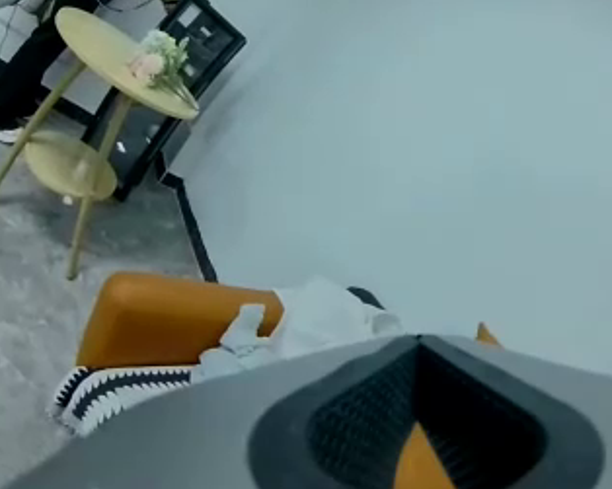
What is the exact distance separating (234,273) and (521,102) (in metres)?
1.40

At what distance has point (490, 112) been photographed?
2.629ft

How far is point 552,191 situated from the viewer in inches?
24.95

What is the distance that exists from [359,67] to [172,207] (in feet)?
4.46

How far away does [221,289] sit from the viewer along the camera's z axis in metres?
0.66

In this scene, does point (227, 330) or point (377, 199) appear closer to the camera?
point (227, 330)

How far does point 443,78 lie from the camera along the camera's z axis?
37.29 inches

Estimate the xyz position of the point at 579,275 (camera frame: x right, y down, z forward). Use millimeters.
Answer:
(694, 114, 553)

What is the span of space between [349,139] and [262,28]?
1.23 meters

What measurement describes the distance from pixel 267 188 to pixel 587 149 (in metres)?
1.32

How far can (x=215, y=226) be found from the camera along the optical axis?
5.436 ft

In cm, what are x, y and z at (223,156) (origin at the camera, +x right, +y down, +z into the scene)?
(-51.4, -50.8, 179.9)

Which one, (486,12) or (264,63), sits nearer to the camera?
(486,12)

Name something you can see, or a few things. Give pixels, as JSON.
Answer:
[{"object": "round yellow table", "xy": [125, 59]}]

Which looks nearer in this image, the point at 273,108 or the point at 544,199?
the point at 544,199

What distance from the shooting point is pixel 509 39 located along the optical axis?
2.573ft

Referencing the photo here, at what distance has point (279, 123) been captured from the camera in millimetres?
1525

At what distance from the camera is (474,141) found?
0.82m
